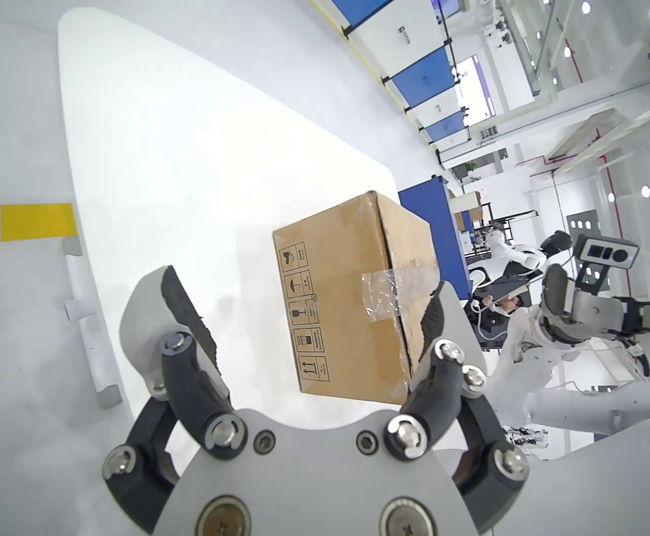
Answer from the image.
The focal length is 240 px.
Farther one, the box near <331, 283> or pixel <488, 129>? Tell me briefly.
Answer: Farther: pixel <488, 129>
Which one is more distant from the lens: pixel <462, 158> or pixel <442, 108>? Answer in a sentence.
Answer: Pixel <462, 158> sits farther back.
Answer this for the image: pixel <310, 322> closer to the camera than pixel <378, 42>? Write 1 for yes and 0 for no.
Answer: 1
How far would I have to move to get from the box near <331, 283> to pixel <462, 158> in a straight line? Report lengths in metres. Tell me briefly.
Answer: Looks like 7.73 m.
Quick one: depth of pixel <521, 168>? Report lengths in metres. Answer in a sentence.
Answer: It's 6.16 m away.
